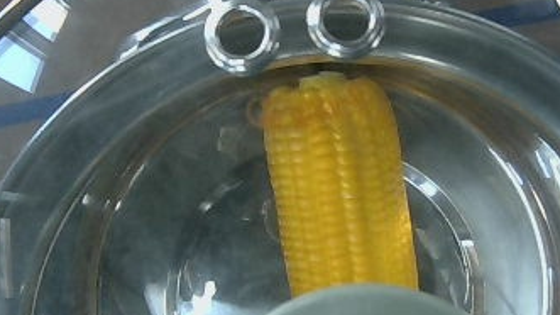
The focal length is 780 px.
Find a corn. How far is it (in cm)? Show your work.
Position in the image: (330, 129)
Endpoints: (275, 194), (401, 176)
Size in the image = √((401 − 275)² + (194 − 176)²) = 127 px
Actual size ≈ 4.5 cm
Depth = focal length × actual size / size in the image = 780 × 4.5 / 127 = 27.6 cm
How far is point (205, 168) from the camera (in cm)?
28.4
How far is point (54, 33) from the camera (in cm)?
19.5
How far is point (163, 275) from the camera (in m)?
0.289
